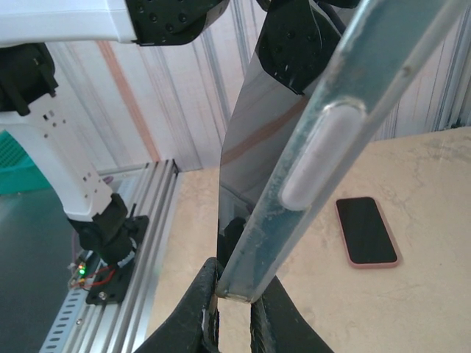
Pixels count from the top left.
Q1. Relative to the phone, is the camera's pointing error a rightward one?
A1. no

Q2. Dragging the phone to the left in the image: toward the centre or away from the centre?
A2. toward the centre

